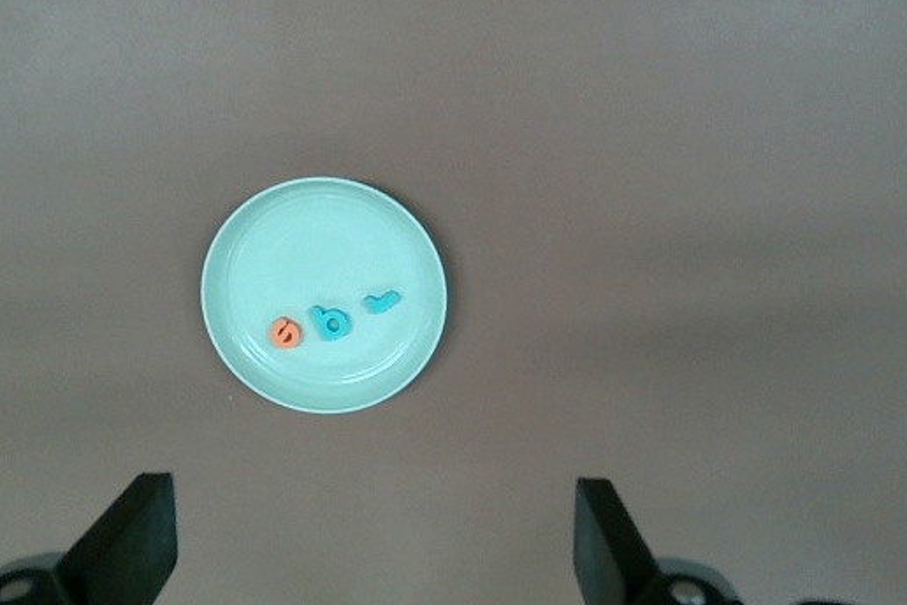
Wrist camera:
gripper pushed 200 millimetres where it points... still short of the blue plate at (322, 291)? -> Yes
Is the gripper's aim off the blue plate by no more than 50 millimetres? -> No
